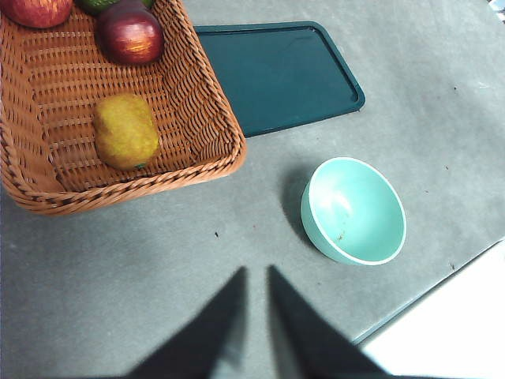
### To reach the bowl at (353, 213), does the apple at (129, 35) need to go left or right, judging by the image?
right

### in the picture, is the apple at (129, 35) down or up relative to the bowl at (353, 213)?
up

